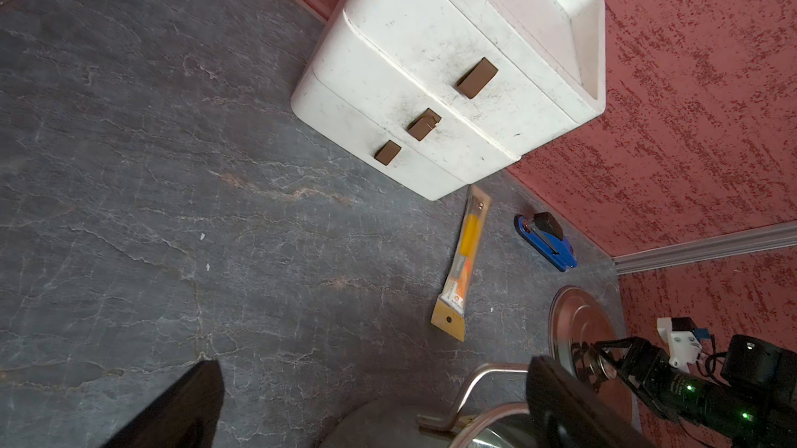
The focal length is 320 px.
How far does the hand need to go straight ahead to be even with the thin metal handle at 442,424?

I'd say 7.4 cm.

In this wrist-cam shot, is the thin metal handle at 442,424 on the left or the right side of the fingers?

Right, that's it.

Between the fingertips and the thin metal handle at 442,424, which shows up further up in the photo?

The fingertips are further up in the photo.

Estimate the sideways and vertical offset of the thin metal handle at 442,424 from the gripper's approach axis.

You'd move 4.9 cm to the right and 15.9 cm down.

